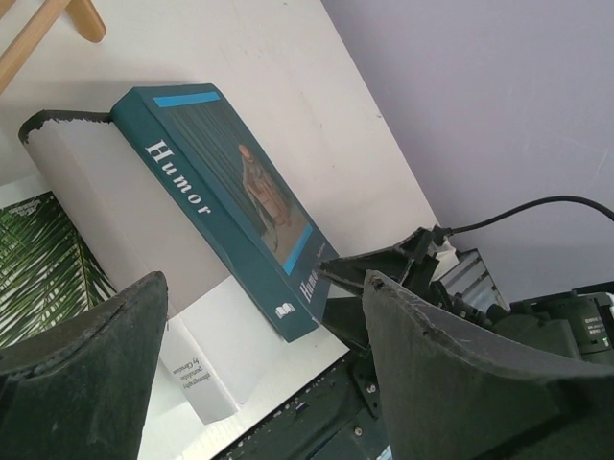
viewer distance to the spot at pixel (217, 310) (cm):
34.2
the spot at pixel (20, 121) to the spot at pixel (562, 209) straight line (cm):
75.8
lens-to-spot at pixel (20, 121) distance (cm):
37.8
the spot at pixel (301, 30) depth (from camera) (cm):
71.5
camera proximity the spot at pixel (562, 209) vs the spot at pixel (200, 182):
spot at pixel (200, 182)
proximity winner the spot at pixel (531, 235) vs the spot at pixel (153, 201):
spot at pixel (153, 201)
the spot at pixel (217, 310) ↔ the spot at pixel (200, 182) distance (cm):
11.5
